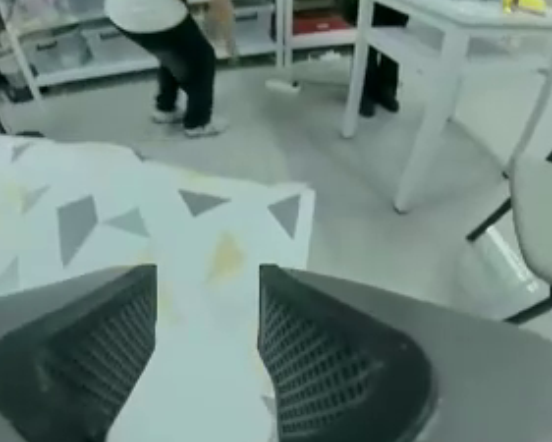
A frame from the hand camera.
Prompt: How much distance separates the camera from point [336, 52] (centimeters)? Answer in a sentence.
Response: Point [336, 52] appears at a camera distance of 219.1 centimeters.

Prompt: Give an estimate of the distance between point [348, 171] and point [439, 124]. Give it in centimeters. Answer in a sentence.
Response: In the real scene, point [348, 171] and point [439, 124] are separated by 53.1 centimeters, point to point.

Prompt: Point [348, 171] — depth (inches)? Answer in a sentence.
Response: The estimated depth of point [348, 171] from the camera is 55.8 inches.

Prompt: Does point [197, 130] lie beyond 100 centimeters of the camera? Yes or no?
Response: Yes

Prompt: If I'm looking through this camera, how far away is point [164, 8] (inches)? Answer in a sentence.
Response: The z-distance from the camera to point [164, 8] is 33.1 inches.

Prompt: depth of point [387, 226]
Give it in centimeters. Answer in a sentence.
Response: The camera is separated from point [387, 226] by 123.9 centimeters.

